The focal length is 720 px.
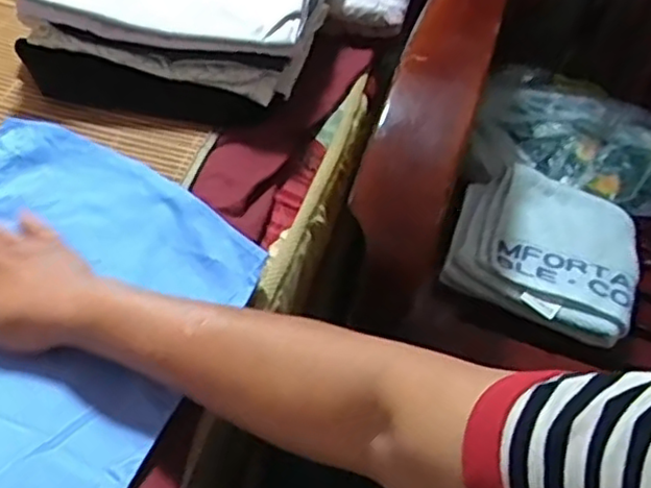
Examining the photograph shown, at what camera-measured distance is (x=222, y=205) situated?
614 mm

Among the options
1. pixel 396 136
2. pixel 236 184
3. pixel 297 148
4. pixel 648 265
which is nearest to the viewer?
pixel 396 136

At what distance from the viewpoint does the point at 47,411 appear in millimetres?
476

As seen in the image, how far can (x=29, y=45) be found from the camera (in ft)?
2.231

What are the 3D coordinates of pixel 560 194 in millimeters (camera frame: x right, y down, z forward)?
(251, -53, 797)

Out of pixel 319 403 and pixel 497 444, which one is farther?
pixel 319 403

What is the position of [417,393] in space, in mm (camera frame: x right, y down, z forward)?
(50, 82, 396)

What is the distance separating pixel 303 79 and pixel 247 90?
0.250 ft

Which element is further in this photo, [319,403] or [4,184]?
[4,184]

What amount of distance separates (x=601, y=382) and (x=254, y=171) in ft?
1.214

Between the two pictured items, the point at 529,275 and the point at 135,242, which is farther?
the point at 529,275

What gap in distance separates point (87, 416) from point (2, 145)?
0.287 m

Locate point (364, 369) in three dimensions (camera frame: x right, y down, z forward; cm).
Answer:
(2.2, 7.3, 42.1)

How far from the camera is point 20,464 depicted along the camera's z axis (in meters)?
0.446

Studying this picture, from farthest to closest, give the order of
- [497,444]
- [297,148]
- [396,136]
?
1. [297,148]
2. [396,136]
3. [497,444]

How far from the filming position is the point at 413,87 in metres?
0.597

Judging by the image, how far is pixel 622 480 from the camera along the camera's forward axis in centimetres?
28.5

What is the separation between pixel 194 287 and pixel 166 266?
0.031m

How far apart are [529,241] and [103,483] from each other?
487 mm

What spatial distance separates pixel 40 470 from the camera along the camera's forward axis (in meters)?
0.446

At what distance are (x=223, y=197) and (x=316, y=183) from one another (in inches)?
3.96

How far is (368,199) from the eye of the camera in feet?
1.790

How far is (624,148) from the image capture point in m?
0.909
